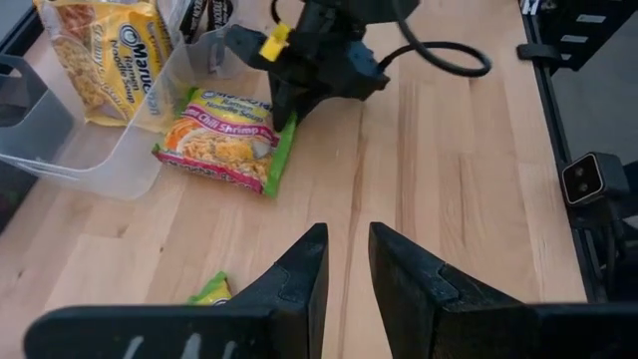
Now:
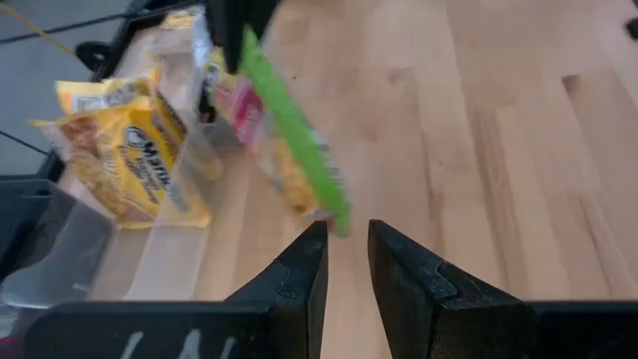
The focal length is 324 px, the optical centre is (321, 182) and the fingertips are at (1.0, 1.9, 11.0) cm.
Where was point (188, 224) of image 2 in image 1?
[155, 130]
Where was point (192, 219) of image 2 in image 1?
[160, 126]
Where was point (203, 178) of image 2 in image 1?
[177, 94]
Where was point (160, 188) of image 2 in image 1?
[140, 89]
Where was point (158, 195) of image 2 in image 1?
[135, 95]
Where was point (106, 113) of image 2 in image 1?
[105, 6]
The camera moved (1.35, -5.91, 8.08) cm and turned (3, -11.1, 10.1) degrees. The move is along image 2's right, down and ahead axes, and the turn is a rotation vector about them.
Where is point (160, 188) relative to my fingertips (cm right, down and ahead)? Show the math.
Same point in image 1: (140, 89)
Lens distortion: small
With the camera's turn undone = (140, 89) rotated by (-3, 11.1, -10.1) degrees = (206, 139)
Disparity in y = 139 − 188 = -49 px
Pixels from centre = 139 − 182 = -43 px
Depth = (focal length × move down − pixels from centre × move ahead) / disparity = (324 × (-5.91) − (-43) × 8.08) / (-49) = (-1914.84 − (-347.44)) / (-49) = -1567.4 / (-49) = 32.0 cm
Right of the camera = (x − centre x) × depth / focal length = (160 − 321) × 32.0 / 324 = -15.9 cm
Down from the camera = (y − centre y) × depth / focal length = (188 − 182) × 32.0 / 324 = 0.6 cm
Offset = (right, down, depth) − fingertips = (-15.9, 0.6, 32.0) − (1.0, 1.9, 11.0) = (-16.9, -1.3, 21.0) cm
Between the fingers? no
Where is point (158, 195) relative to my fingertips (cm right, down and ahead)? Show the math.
Same point in image 1: (135, 95)
Lens distortion: small
With the camera's turn undone = (135, 95) rotated by (-3, 11.1, -10.1) degrees = (203, 145)
Disparity in y = 145 − 195 = -50 px
Pixels from centre = 145 − 182 = -37 px
Depth = (focal length × move down − pixels from centre × move ahead) / disparity = (324 × (-5.91) − (-37) × 8.08) / (-50) = (-1914.84 − (-298.96)) / (-50) = -1615.88 / (-50) = 32.3 cm
Right of the camera ≈ -16.5 cm
Down from the camera ≈ 1.4 cm
Offset = (right, down, depth) − fingertips = (-16.5, 1.4, 32.3) − (1.0, 1.9, 11.0) = (-17.5, -0.5, 21.3) cm
Between the fingers? no
